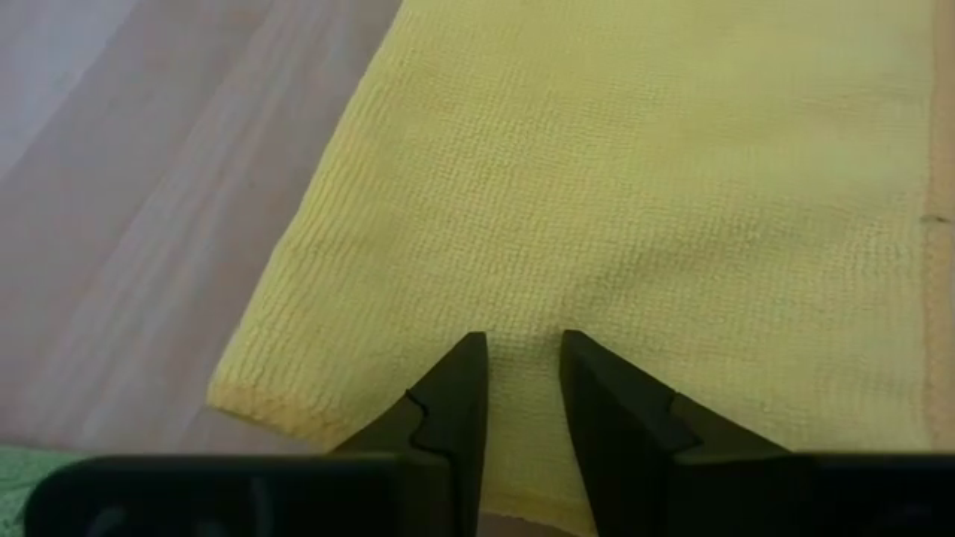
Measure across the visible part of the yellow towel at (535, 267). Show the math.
Physical size ~ 14.3 cm
Endpoints: (269, 267), (927, 267)
Size in the image = 927 - 269 = 658 px
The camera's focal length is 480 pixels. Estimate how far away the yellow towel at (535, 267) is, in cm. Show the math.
Distance from the camera = focal length * physical size / size in the image = 480 * 14.3 / 658 = 10.4 cm
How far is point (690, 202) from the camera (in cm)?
10.9
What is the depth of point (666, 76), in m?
0.12
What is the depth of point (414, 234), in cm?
11.4
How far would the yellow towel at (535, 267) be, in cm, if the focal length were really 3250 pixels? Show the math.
Distance from the camera = focal length * physical size / size in the image = 3250 * 14.3 / 658 = 70.6 cm
